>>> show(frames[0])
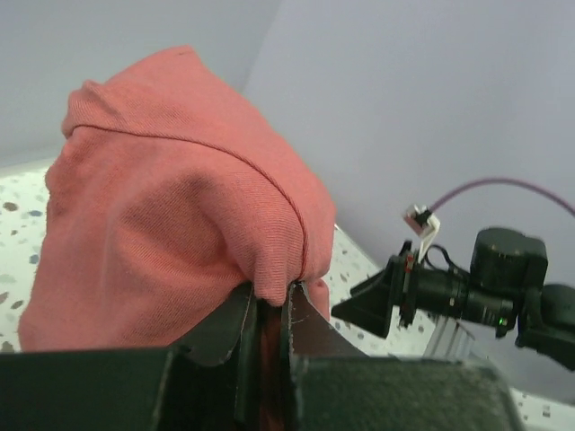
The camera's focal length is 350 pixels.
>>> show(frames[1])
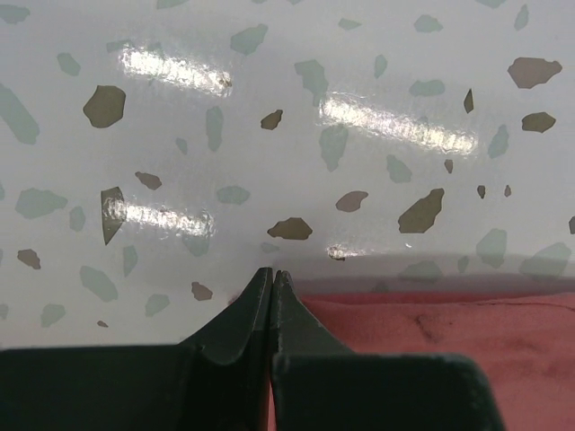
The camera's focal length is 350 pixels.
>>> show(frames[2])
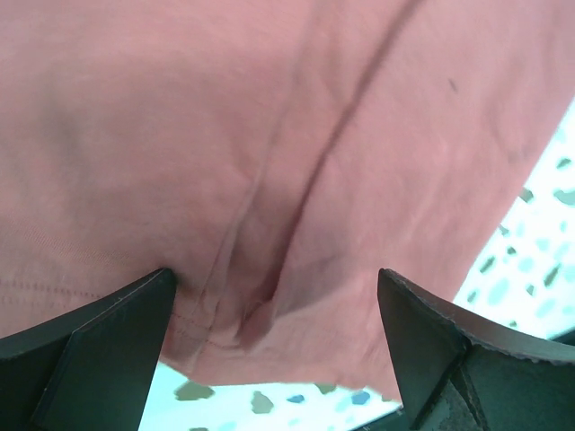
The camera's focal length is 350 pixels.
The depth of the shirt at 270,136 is 14.2 cm.
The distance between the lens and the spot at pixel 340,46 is 13.9 cm.
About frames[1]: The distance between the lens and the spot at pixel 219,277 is 16.2 cm.
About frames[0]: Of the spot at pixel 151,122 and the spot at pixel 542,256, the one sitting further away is the spot at pixel 542,256.
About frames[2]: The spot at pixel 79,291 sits 13.4 cm from the camera.
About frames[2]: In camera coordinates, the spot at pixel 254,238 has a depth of 15.3 cm.
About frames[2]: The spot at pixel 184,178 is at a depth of 13.4 cm.
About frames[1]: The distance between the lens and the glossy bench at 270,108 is 14.1 cm.
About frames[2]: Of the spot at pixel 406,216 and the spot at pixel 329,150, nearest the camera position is the spot at pixel 329,150.
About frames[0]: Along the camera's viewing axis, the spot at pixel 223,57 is 76.6 cm out.
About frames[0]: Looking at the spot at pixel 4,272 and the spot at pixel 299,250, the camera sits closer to the spot at pixel 299,250.
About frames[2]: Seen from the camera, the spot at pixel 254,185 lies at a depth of 14.4 cm.
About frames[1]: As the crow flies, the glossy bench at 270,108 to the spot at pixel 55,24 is 8.6 cm.
